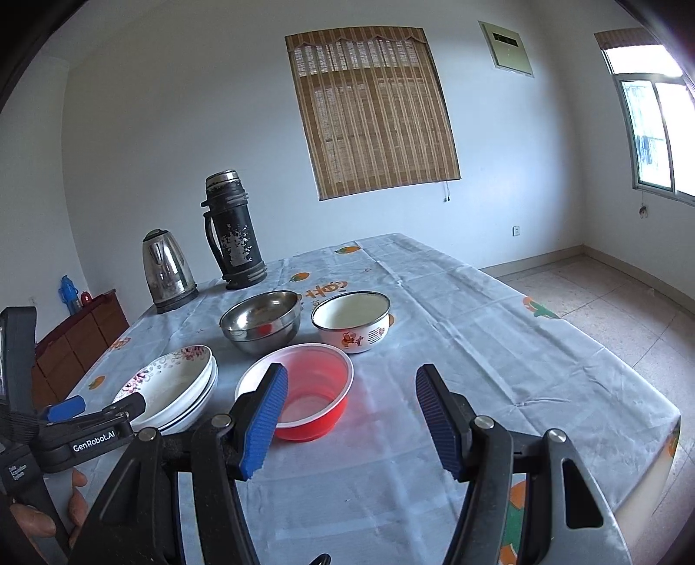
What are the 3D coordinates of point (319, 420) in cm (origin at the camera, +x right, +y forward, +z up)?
(-2.5, 19.9, -9.8)

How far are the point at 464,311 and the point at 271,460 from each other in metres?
0.332

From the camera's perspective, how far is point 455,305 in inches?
15.94

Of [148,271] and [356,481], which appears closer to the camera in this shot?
[356,481]

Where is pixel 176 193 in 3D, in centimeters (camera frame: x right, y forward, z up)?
(-139.1, 168.8, 84.9)

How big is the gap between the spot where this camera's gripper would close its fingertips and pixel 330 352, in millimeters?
147

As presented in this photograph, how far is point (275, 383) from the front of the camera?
106 mm

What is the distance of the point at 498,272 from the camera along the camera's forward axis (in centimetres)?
231.9

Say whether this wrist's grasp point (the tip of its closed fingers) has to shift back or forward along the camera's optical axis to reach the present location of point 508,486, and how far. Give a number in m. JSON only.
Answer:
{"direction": "back", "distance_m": 0.084}

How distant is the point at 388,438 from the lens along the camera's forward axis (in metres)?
0.216

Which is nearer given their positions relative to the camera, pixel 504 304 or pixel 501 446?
pixel 501 446

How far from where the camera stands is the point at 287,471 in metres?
0.197

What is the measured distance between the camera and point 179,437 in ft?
0.227

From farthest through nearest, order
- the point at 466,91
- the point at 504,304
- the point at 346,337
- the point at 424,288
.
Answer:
the point at 466,91, the point at 424,288, the point at 504,304, the point at 346,337

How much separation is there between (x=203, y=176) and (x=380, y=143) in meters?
1.408

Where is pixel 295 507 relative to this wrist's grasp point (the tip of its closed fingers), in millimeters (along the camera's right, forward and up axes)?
(-45, 33, -130)

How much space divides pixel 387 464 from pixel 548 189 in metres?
3.070

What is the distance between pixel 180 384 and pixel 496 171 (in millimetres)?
2620

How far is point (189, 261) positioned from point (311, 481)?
220.8 cm

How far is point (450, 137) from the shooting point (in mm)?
1825

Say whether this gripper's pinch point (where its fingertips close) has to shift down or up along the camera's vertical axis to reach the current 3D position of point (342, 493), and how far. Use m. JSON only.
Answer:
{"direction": "down", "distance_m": 0.118}

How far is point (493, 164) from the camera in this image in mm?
1938

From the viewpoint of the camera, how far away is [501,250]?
2248mm

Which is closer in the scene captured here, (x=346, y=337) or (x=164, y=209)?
(x=346, y=337)

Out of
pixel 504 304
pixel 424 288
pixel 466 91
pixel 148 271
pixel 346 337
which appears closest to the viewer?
pixel 346 337

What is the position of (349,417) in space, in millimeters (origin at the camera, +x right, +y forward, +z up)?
(-1, 248, -118)

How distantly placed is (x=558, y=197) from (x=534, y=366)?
3.030 metres
